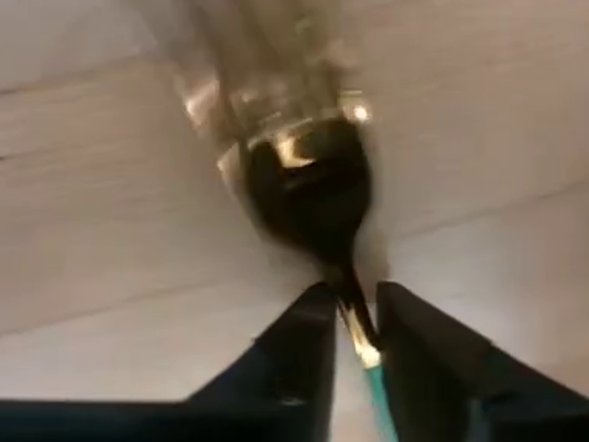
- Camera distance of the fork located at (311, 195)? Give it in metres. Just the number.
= 0.091
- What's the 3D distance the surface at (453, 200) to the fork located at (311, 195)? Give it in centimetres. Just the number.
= 2.9
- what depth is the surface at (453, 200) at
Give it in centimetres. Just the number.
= 9.7
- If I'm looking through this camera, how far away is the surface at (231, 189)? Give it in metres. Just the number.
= 0.089
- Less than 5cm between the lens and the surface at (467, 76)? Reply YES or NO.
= NO
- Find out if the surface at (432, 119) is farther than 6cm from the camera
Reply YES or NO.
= YES
